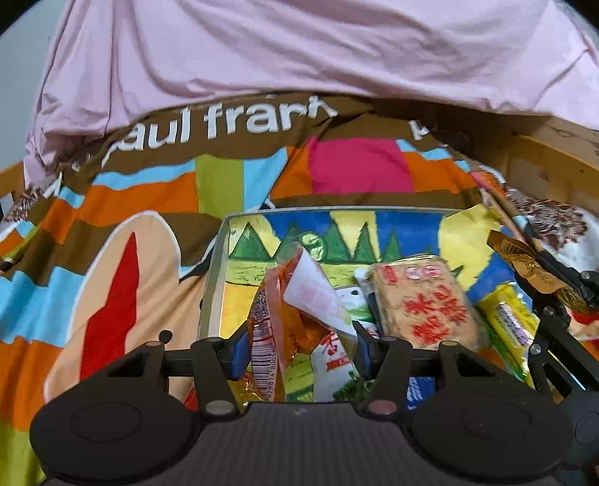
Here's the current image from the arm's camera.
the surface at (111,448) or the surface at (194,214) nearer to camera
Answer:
surface at (111,448)
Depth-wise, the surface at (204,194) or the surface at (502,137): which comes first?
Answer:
surface at (204,194)
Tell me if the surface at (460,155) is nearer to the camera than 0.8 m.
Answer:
Yes.
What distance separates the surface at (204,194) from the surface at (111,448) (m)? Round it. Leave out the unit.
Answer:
0.30
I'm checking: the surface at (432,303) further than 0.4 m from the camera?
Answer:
No.
